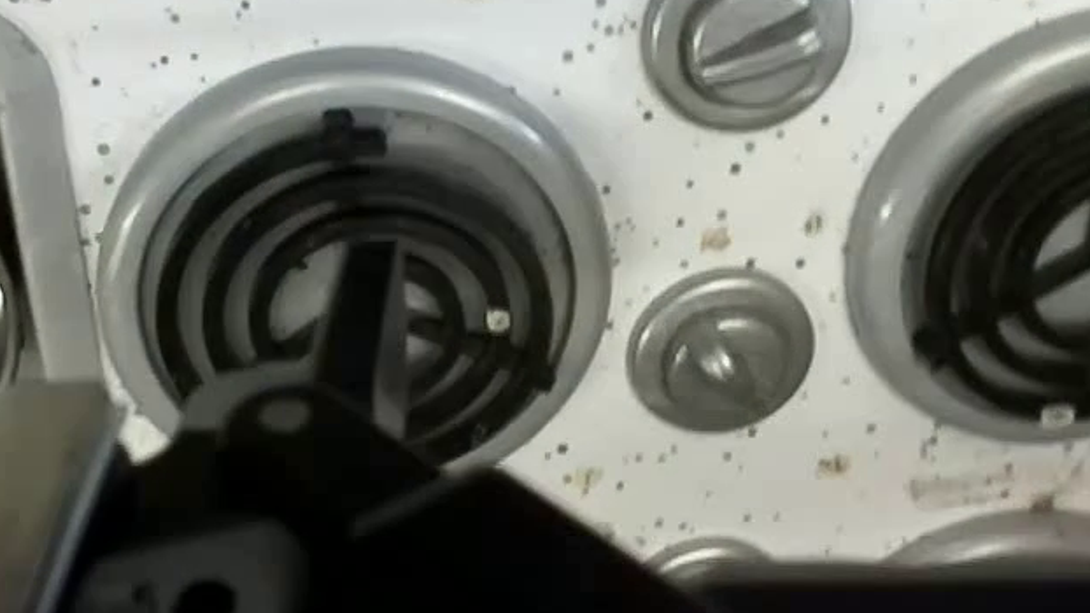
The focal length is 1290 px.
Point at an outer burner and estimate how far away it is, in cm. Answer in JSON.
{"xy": [347, 144], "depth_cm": 29.9}
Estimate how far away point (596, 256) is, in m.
0.326
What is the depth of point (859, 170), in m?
0.337
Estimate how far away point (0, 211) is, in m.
0.319
